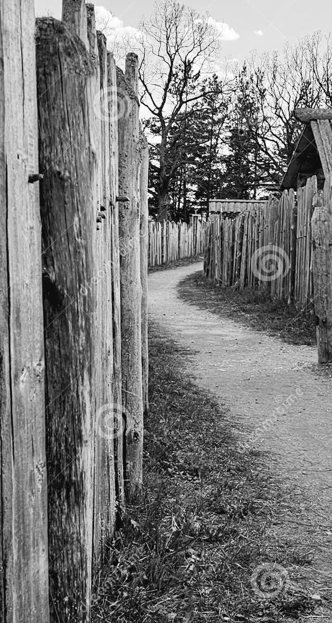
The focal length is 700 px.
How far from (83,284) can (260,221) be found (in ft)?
44.3

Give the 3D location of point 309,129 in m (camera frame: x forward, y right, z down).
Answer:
(15.56, 3.14, -3.97)

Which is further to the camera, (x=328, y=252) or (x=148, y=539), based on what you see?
(x=328, y=252)

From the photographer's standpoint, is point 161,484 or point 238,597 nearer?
point 238,597

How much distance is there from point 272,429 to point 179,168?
141ft

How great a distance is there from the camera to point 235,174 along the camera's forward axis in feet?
158

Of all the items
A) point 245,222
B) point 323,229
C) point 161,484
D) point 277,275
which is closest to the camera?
point 161,484

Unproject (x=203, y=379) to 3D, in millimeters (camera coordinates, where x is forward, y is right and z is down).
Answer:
(7129, 382, 694)

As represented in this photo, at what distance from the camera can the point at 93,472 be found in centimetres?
271

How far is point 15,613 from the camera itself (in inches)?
69.4

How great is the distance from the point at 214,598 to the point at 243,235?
46.9 ft

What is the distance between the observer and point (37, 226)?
1954 mm

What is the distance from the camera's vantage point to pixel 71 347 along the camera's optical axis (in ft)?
6.82

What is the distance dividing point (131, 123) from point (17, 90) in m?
2.05

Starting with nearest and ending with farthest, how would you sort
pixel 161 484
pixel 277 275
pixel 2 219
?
1. pixel 2 219
2. pixel 161 484
3. pixel 277 275

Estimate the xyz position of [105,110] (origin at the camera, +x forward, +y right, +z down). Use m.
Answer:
(3.29, -0.27, -0.92)

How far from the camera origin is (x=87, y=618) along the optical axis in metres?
2.12

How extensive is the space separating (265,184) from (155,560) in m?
45.0

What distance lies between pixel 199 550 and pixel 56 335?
1645 mm

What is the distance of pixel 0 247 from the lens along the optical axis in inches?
68.3

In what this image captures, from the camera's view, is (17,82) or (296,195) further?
(296,195)

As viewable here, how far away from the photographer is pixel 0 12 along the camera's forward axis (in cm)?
173

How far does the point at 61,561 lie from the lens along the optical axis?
203cm
